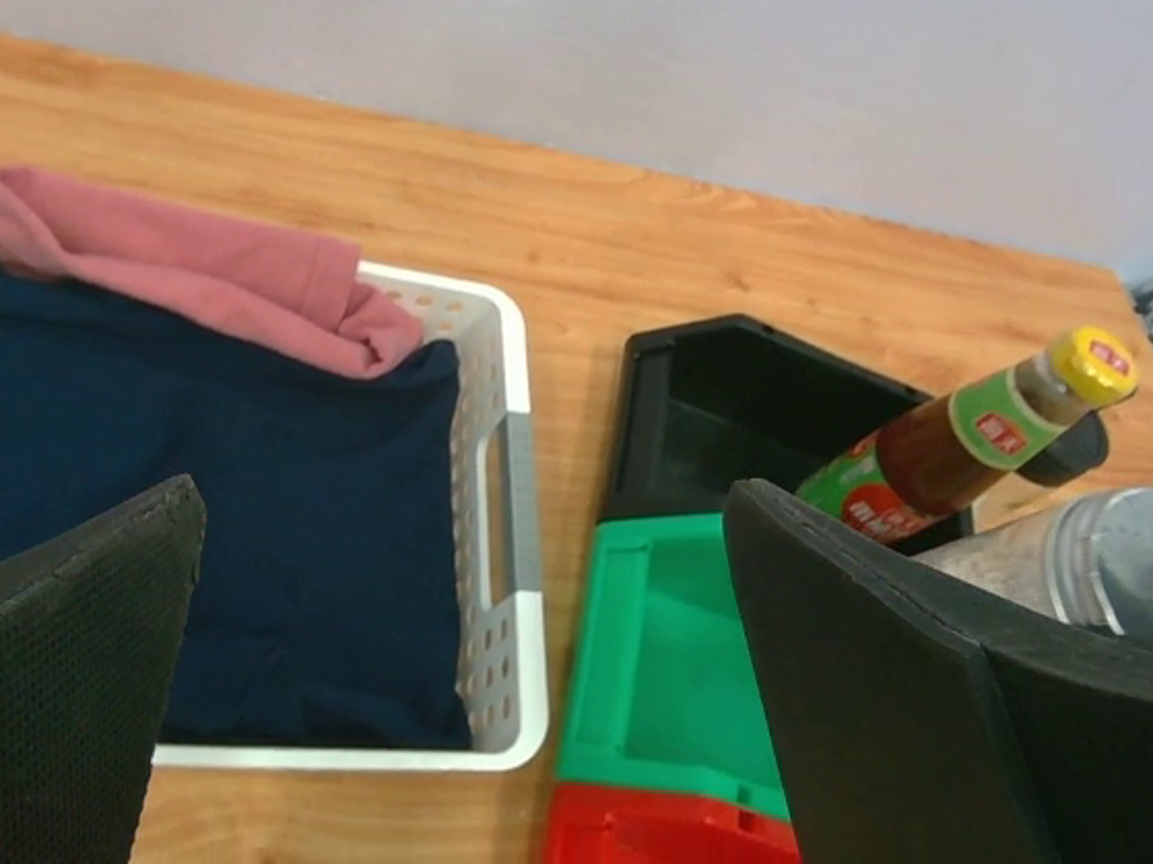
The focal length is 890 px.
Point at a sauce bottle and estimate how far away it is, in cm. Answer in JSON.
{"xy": [908, 477], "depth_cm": 42.4}
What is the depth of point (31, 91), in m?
0.49
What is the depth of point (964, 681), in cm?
7.9
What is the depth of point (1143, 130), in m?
0.62
